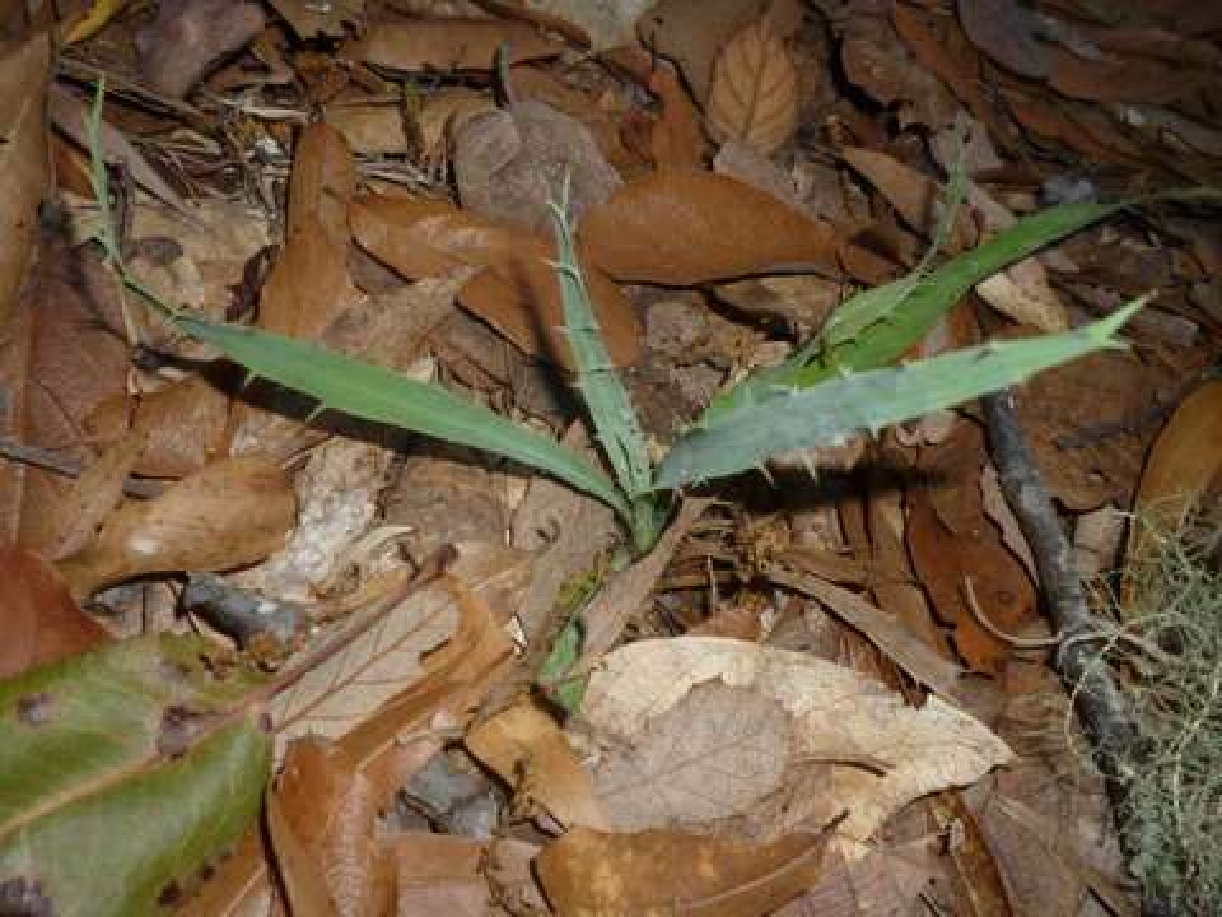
### camera to the dry brown leaf at x=818, y=729 distance pls
37.6 centimeters

### Estimate the camera's range to the reddish brown leaf at x=500, y=278.
40.9 centimeters

### How far off is the point at x=268, y=775 from whoever took this picture?
34.5 centimeters

### For the log: distance between the dry brown leaf at x=818, y=729 and the reddish brown leaf at x=500, y=278?
12.8 centimeters

### Camera distance of the point at x=176, y=447?
38.3 centimeters

### What's the depth to the point at x=87, y=444?
37.7 centimeters

### How far is the point at x=1075, y=717 from me, looking through this camera?
39.2 centimeters

